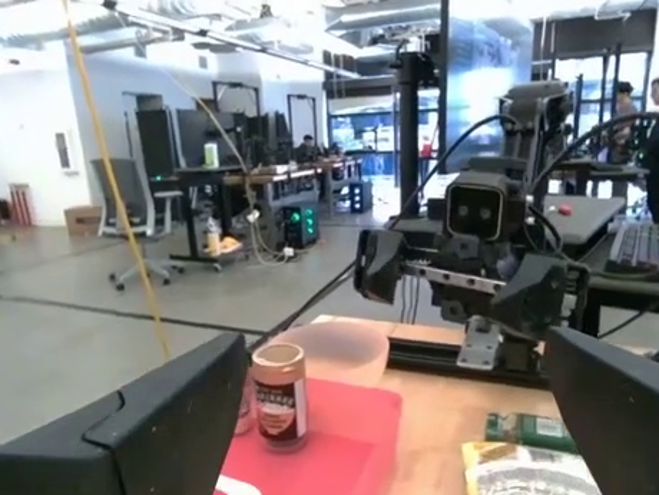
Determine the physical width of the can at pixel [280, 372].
approximately 0.056 meters

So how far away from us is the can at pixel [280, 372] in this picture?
approximately 0.502 meters

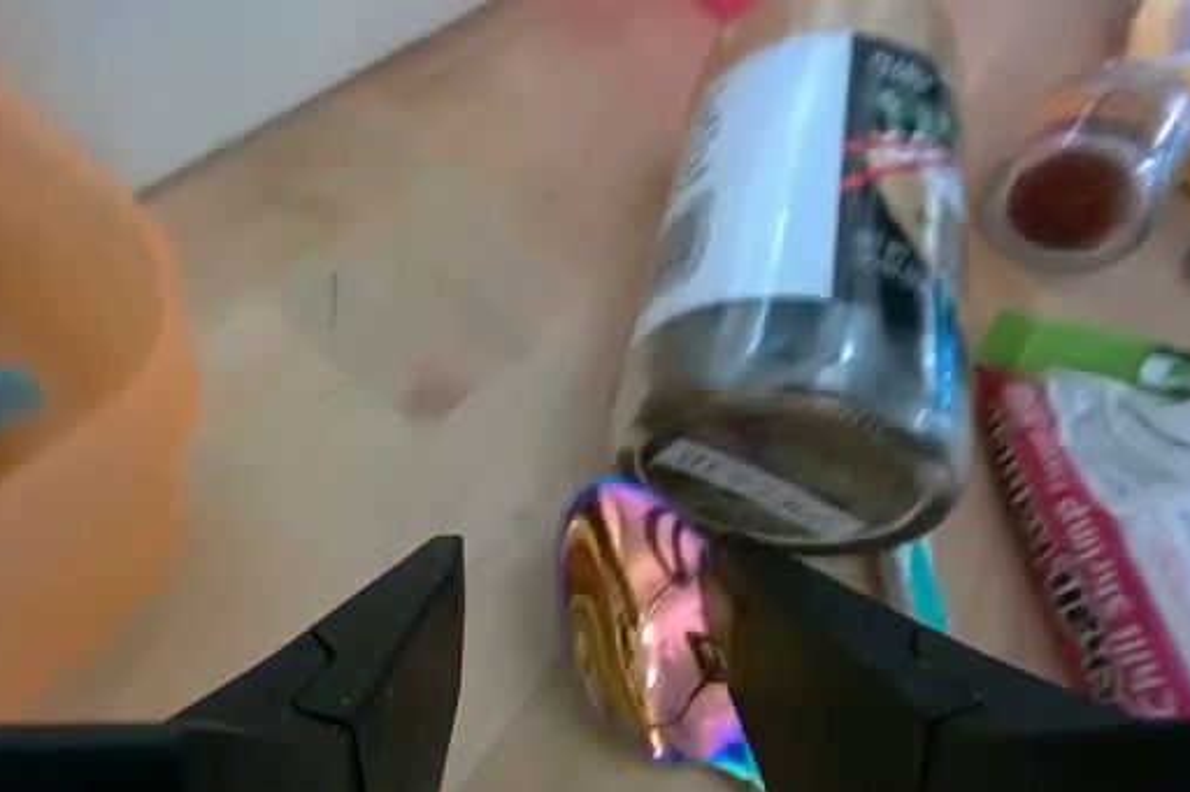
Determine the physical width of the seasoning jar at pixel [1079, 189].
approximately 0.037 meters

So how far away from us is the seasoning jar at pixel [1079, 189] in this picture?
approximately 0.196 meters

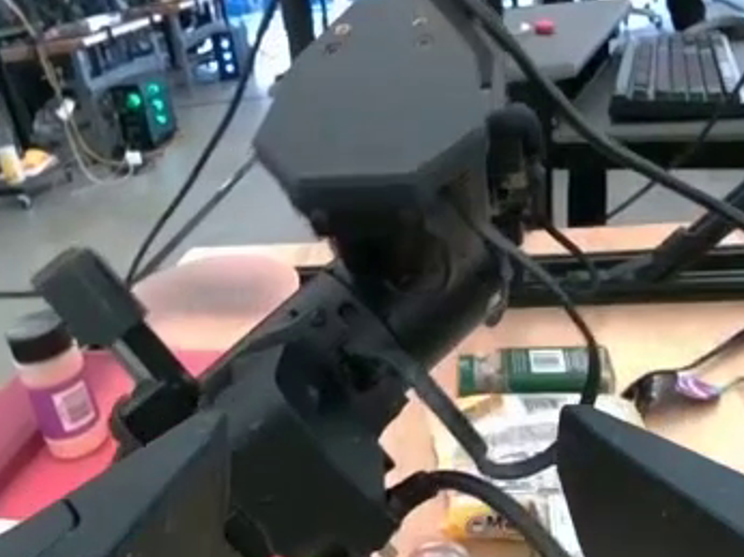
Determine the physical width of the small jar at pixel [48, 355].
approximately 0.041 meters

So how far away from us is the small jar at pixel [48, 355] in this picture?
approximately 0.508 meters

